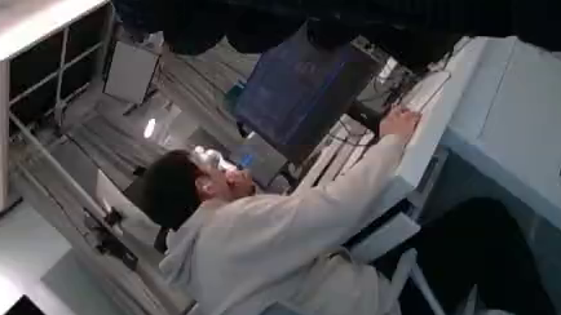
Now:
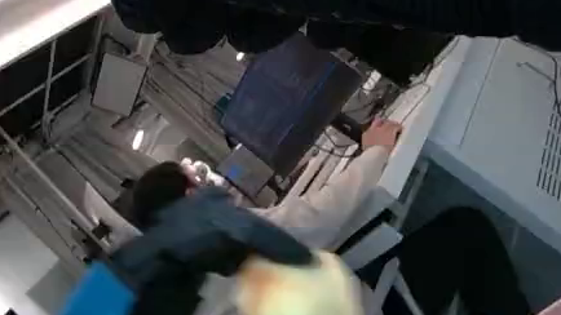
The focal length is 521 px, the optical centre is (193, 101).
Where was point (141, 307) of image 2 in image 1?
moved
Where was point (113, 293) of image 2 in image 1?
moved
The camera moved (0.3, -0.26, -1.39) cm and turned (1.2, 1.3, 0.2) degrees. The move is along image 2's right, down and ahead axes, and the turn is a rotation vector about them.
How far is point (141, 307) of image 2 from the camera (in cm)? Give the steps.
In image 1: it moved, so can't triangulate
Depth ≈ 22.1 cm
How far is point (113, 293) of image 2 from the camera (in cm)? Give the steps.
In image 1: it moved, so can't triangulate
Depth ≈ 21.9 cm
